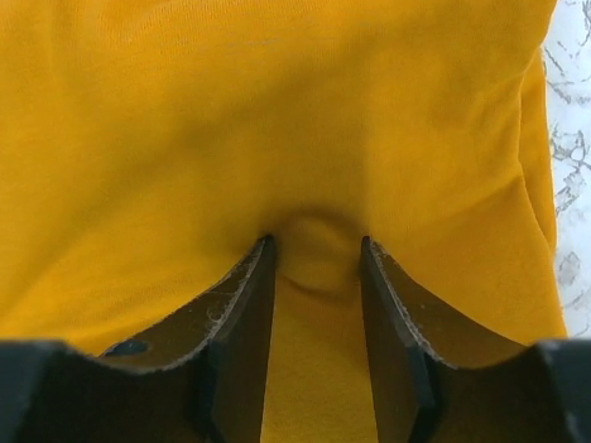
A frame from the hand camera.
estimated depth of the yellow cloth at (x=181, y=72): 12.8 cm.
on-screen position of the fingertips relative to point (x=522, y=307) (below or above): Above.
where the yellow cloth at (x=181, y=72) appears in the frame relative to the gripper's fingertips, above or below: Above.
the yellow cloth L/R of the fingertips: Left.
